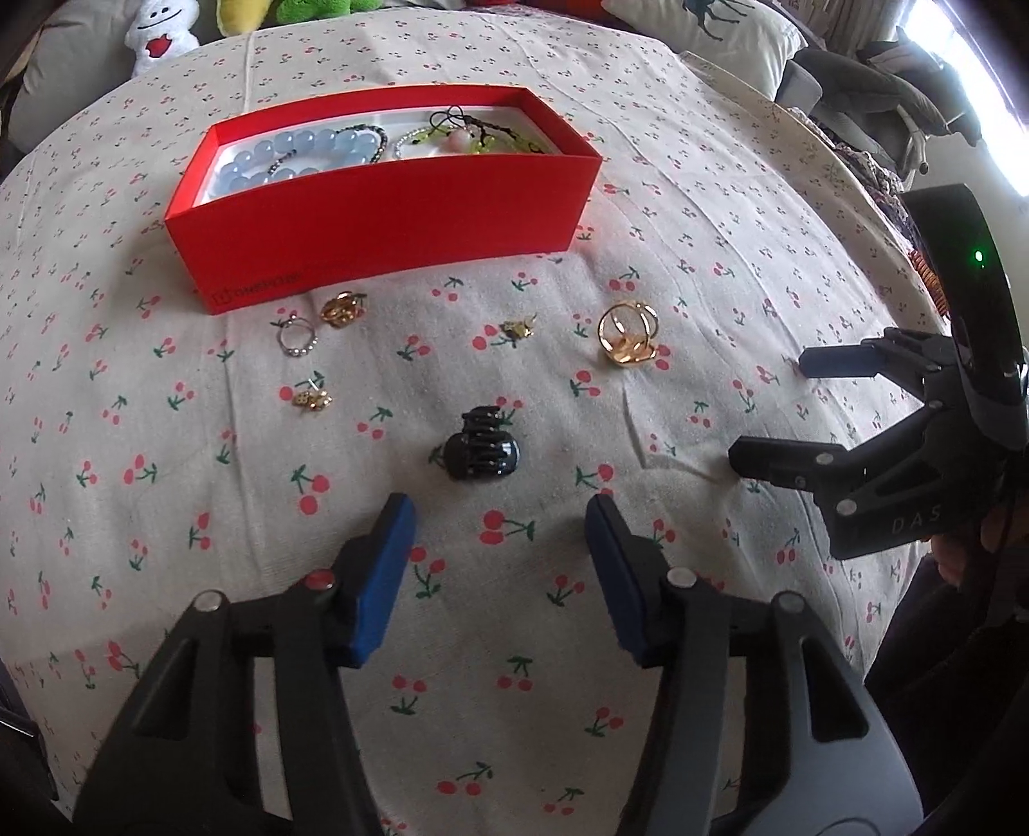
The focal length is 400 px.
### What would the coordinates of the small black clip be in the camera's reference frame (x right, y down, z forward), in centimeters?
[-0.5, 1.4, 12.1]

